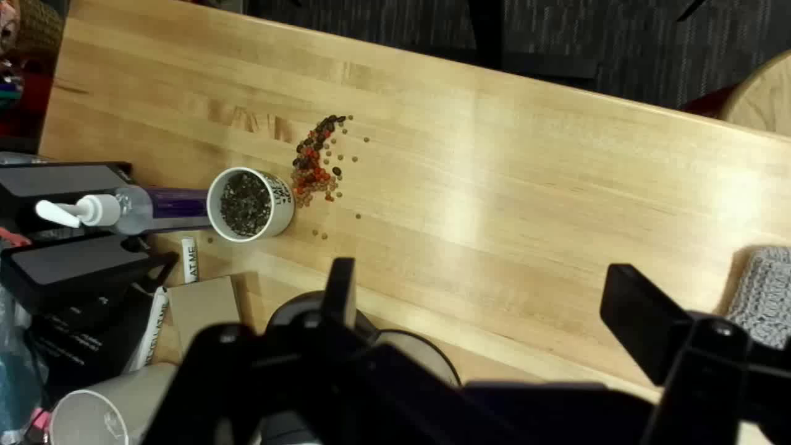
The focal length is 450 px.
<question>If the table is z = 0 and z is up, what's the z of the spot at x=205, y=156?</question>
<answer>0.0 centimetres</answer>
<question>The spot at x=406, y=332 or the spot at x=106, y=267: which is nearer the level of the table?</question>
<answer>the spot at x=406, y=332</answer>
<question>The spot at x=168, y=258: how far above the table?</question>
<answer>1.8 centimetres</answer>
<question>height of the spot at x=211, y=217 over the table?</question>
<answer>5.7 centimetres</answer>
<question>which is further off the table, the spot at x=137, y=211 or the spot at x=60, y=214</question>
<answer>the spot at x=60, y=214</answer>
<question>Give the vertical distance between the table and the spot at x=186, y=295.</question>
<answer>3.3 centimetres</answer>
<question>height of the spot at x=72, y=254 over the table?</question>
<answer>11.5 centimetres</answer>
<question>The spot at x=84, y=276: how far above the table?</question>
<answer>12.5 centimetres</answer>
